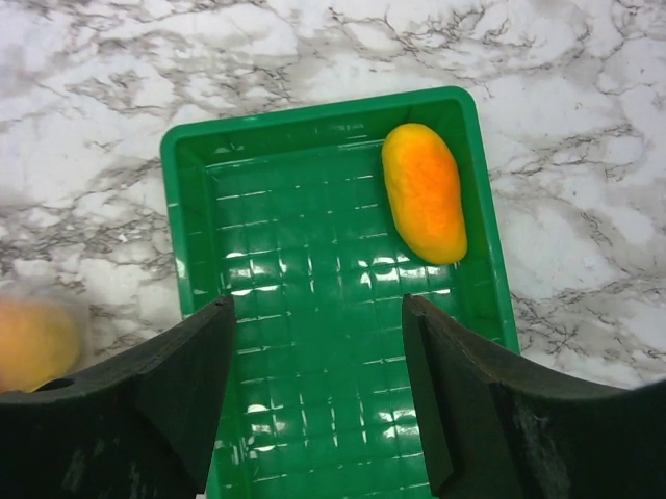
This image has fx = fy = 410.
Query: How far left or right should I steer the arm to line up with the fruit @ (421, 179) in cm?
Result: 7.3cm right
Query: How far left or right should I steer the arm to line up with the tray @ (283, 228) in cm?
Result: 4.1cm left
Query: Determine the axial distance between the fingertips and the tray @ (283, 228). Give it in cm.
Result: 17.2cm
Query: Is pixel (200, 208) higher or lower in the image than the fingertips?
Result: higher
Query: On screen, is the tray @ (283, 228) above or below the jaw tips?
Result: above
